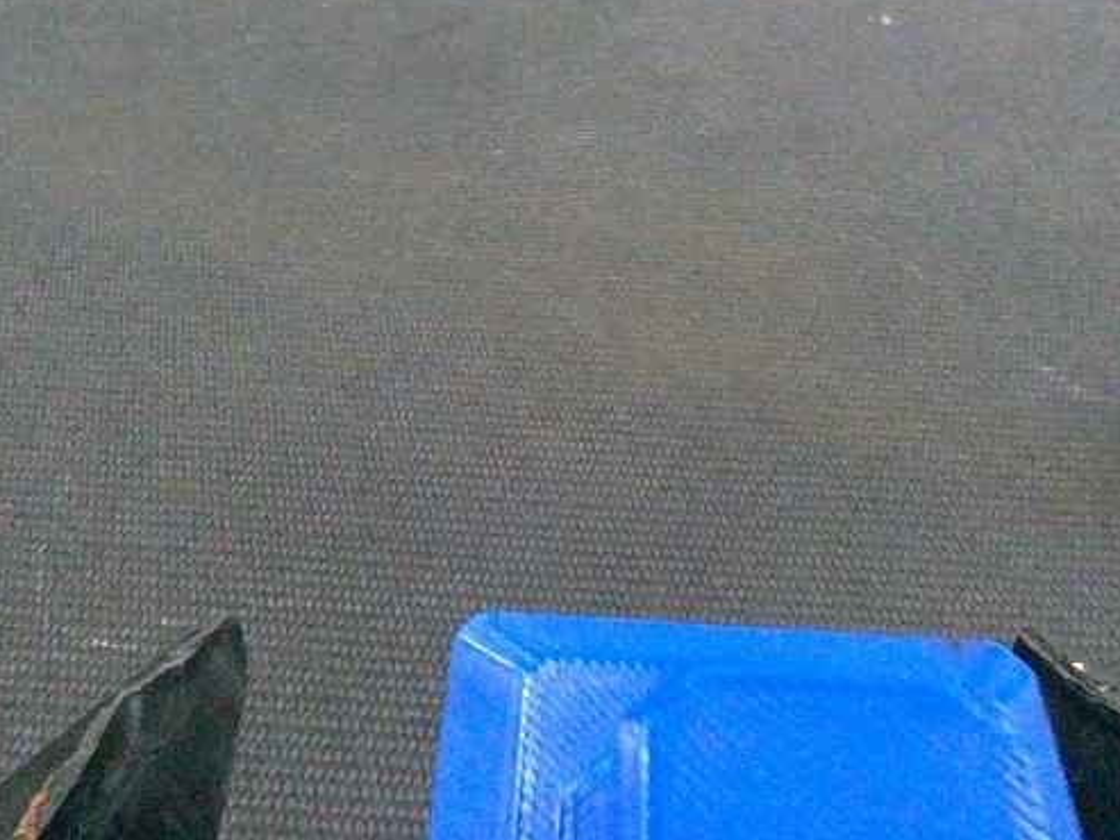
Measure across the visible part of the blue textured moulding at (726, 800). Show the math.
Physical size: about 4.7 cm
Edges: (435, 800), (1068, 800)
Size in pixels = 1068 - 435 = 633 px
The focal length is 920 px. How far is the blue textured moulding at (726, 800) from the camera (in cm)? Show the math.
Distance = focal length * physical size / size in pixels = 920 * 4.7 / 633 = 6.8 cm
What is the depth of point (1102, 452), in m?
0.171
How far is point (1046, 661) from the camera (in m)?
0.091
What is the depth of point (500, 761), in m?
0.068
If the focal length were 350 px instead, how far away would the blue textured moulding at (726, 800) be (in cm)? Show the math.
Distance = focal length * physical size / size in pixels = 350 * 4.7 / 633 = 2.6 cm
